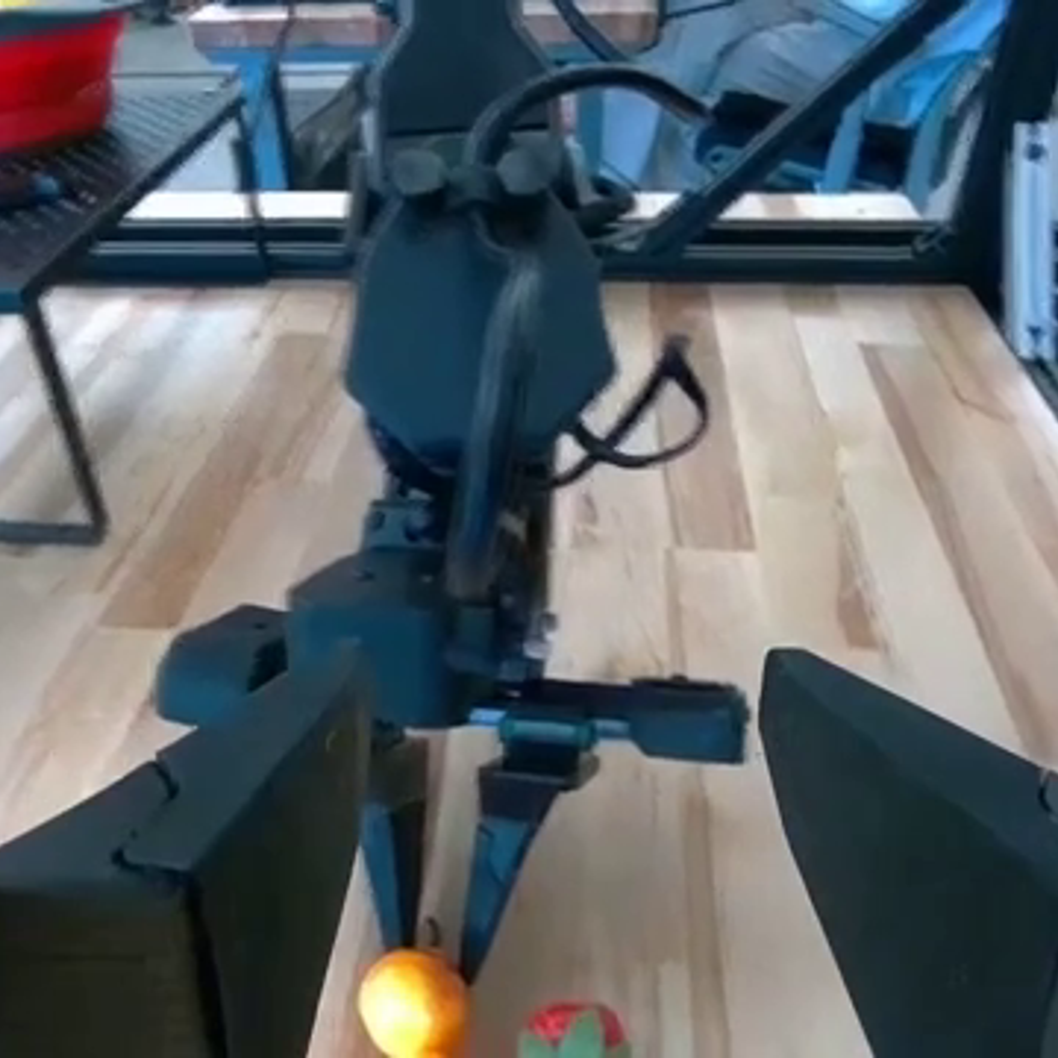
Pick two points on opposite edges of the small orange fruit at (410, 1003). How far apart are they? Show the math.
Physical size ≈ 2.9 cm
Edge pixels: (360, 1003), (465, 1003)
Size in pixels = 465 − 360 = 105 px
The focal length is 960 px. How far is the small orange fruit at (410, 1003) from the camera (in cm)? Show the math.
Distance from the camera = focal length × physical size / size in pixels = 960 × 2.9 / 105 = 26.5 cm
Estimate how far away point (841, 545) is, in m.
0.465
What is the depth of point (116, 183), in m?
0.502
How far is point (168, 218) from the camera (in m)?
0.776
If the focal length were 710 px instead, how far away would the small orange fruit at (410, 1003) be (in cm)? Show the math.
Distance from the camera = focal length × physical size / size in pixels = 710 × 2.9 / 105 = 19.6 cm
